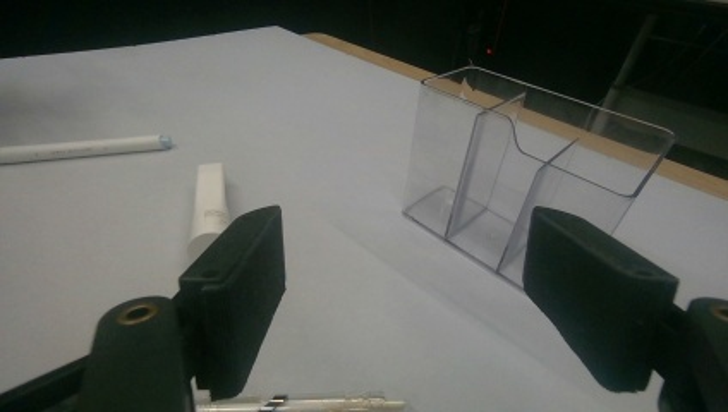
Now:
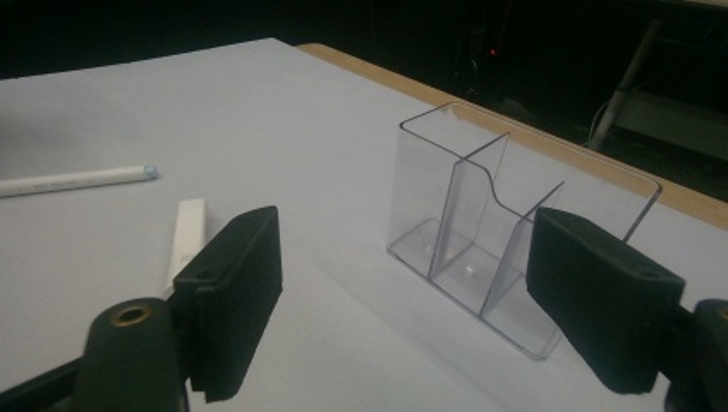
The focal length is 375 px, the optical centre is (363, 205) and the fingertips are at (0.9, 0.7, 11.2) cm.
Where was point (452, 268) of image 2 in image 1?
[468, 230]
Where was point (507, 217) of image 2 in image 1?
[527, 168]
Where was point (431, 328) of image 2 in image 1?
[450, 283]
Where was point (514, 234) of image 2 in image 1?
[535, 181]
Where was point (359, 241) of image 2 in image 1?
[374, 206]
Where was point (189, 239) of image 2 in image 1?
[211, 199]
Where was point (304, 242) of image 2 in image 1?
[321, 206]
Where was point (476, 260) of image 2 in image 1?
[490, 223]
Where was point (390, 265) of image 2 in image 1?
[407, 226]
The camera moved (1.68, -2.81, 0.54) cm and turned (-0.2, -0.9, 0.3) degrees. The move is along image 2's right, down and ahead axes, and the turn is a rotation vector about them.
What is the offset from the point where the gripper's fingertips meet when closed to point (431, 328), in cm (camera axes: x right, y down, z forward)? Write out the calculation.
In image 1: (450, 283)
Lens distortion: small
Without the rotation = (450, 283) rotated by (0.2, 0.9, -0.3) degrees = (457, 281)
Parallax in y = 281 - 328 = -47 px
Pixels from centre = 281 - 205 = 76 px
Depth = (focal length * move down - pixels from centre * move ahead) / parallax = (375 * (-2.81) - 76 * 0.54) / (-47) = (-1053.75 - 41.04) / (-47) = -1094.79 / (-47) = 23.3 cm
Right of the camera = (x - centre x) * depth / focal length = (431 - 363) * 23.3 / 375 = 4.2 cm
Down from the camera = (y - centre y) * depth / focal length = (328 - 205) * 23.3 / 375 = 7.6 cm
Offset = (right, down, depth) - fingertips = (4.2, 7.6, 23.3) - (0.9, 0.7, 11.2) = (3.3, 6.9, 12.1) cm
If I closed now, would that point be between the fingertips? no
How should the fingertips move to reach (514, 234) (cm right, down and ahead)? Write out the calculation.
In image 1: (535, 181)
Lens distortion: small
Without the rotation = (535, 181) rotated by (0.2, 0.9, -0.3) degrees = (542, 179)
Parallax in y = 179 - 234 = -55 px
Pixels from centre = 179 - 205 = -26 px
Depth = (focal length * move down - pixels from centre * move ahead) / parallax = (375 * (-2.81) - (-26) * 0.54) / (-55) = (-1053.75 - (-14.04)) / (-55) = -1039.71 / (-55) = 18.9 cm
Right of the camera = (x - centre x) * depth / focal length = (514 - 363) * 18.9 / 375 = 7.6 cm
Down from the camera = (y - centre y) * depth / focal length = (234 - 205) * 18.9 / 375 = 1.5 cm
Offset = (right, down, depth) - fingertips = (7.6, 1.5, 18.9) - (0.9, 0.7, 11.2) = (6.7, 0.8, 7.7) cm
If I closed now, would that point be between the fingertips? no
